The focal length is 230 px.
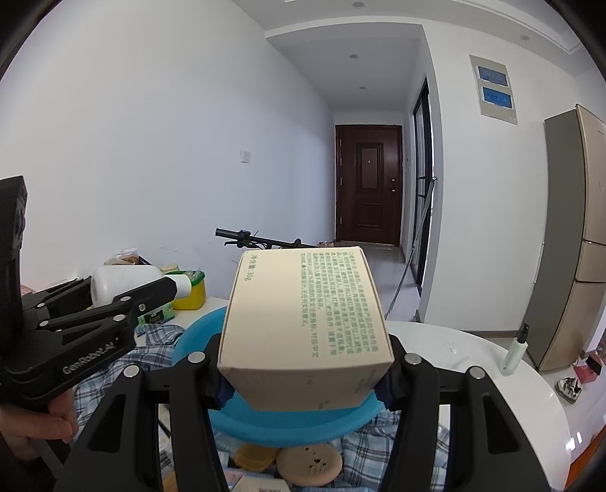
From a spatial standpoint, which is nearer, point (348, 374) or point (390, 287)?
point (348, 374)

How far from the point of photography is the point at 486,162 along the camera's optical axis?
3.769 ft

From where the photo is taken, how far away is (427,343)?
45.6cm

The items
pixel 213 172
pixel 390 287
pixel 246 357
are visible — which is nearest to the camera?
pixel 246 357

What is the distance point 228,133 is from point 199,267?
0.829 metres

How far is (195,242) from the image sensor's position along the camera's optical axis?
3.677 ft

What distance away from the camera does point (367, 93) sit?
104.57 inches

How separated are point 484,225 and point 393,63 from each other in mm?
1889

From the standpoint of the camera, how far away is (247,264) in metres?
0.105

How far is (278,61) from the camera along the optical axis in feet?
5.270

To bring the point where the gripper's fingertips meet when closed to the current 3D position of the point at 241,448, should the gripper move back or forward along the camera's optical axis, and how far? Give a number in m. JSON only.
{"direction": "forward", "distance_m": 0.084}

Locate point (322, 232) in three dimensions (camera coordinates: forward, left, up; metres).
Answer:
(3.604, -0.308, 0.328)

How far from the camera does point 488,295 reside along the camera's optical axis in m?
1.388

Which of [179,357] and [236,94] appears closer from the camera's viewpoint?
[179,357]

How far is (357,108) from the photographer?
129.90 inches

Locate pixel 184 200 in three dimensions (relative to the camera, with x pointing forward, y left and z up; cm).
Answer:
(100.9, 57.5, 25.7)

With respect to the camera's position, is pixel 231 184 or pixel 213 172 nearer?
pixel 213 172

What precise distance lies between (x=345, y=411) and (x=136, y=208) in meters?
0.951

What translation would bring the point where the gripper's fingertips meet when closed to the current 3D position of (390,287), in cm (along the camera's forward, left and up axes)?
(256.5, -107.2, -38.6)

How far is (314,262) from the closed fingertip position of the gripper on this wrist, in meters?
0.041

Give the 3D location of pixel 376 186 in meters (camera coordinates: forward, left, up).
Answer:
(3.778, -1.280, 1.157)

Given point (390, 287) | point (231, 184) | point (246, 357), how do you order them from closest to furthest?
point (246, 357) < point (231, 184) < point (390, 287)

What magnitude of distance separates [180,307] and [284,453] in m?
0.521

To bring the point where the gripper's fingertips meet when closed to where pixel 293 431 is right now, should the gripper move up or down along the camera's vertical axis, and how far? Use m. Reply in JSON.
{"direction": "down", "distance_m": 0.144}

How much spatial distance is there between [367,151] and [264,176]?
2.624 m

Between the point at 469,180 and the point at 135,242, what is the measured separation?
6.331 ft

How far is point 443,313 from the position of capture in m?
1.581
